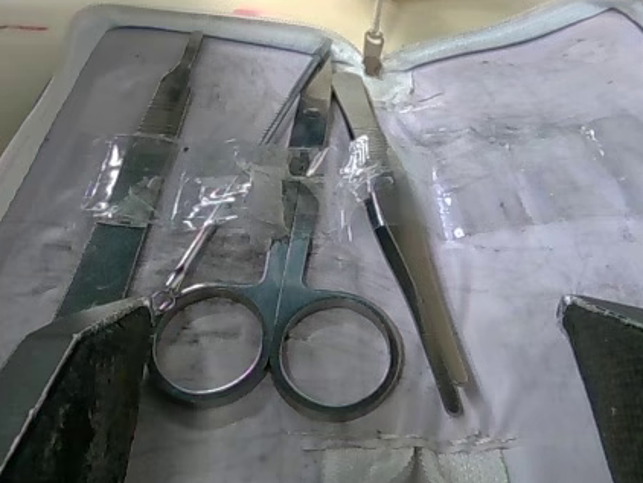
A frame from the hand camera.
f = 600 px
[request] how far apart pixel (60, 389) and pixel (335, 3)
Report lengths in meters.
[reply] 0.194 m.
[request] From the camera, how far is pixel (171, 32)? Report lengths in meters.
[reply] 0.180 m.
[request] Check which of pixel (448, 410) and pixel (581, 163) is farther from the camera.
[reply] Pixel (581, 163).
[request] Say whether pixel (60, 389) sits closer to the lens than pixel (211, 259) does.
[reply] Yes.
[request] Could you figure out which of pixel (61, 300) and pixel (335, 3) is farther away?
[reply] Pixel (335, 3).
[request] I want to know how far pixel (581, 163) is from pixel (61, 300). Report lengths in meters.
[reply] 0.116 m.
[request] What's the length of the vector from pixel (448, 410) to pixel (211, 259)? Report lengths in meters.
[reply] 0.053 m.
